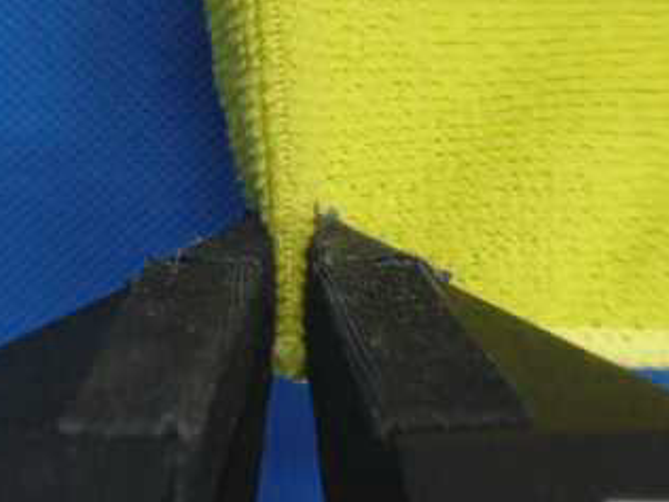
Query: For the spot at pixel (223, 191) and the spot at pixel (102, 375), how much farther from the camera is the first in mm? Answer in a sentence.
Result: My estimate is 90 mm.
Query: For the spot at pixel (634, 81) and the spot at pixel (595, 441), how much farther from the camera is the first in mm? Answer in a sentence.
Result: My estimate is 103 mm.
Query: How much distance separates the camera from the spot at pixel (443, 70) in mm? Tell me briefly.
Result: Approximately 182 mm.
Query: If I drew a straight line from the spot at pixel (223, 191) to the spot at pixel (634, 81), how long would it be in mm? Tell me briefly.
Result: About 58 mm, straight-line.
Query: how far away is the spot at pixel (642, 7) from the camera in this shot
(Unit: mm) Tell me briefly.
Result: 187 mm.
Query: What's the depth of the spot at pixel (119, 117) in this frame in mm? Answer in a sentence.
Result: The camera is 180 mm from the spot at pixel (119, 117).
